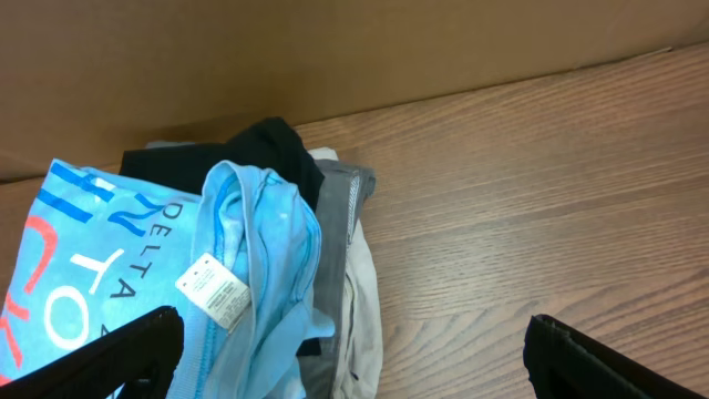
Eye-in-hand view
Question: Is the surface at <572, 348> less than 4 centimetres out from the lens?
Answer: No

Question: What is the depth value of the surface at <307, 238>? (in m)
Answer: 0.26 metres

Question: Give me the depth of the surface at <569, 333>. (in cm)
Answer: 8 centimetres

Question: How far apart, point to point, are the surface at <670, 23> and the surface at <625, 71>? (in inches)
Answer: 2 inches

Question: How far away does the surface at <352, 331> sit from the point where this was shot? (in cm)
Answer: 34 centimetres

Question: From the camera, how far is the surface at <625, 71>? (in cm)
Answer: 44 centimetres

